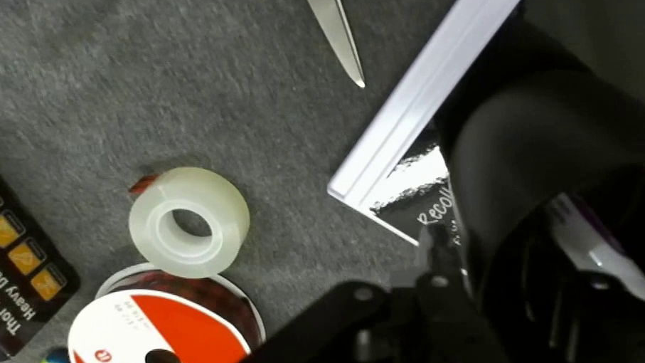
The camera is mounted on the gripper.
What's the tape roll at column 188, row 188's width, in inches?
2.1 in.
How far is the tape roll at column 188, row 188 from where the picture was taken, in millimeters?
251 mm.
